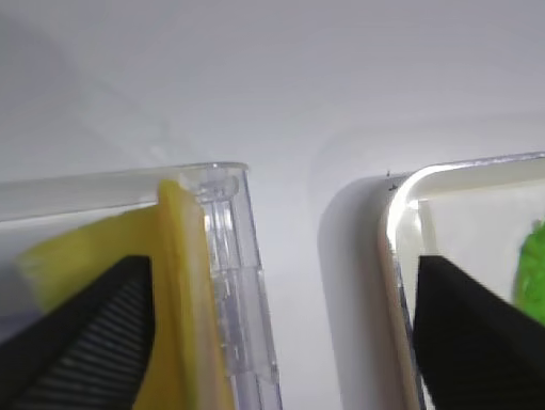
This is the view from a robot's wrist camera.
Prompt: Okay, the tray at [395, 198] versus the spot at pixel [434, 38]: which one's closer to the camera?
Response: The tray at [395, 198], I think.

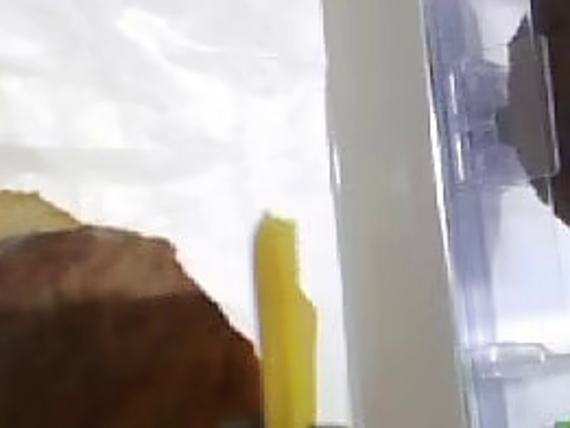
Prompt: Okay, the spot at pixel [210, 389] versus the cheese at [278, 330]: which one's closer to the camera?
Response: The cheese at [278, 330], I think.

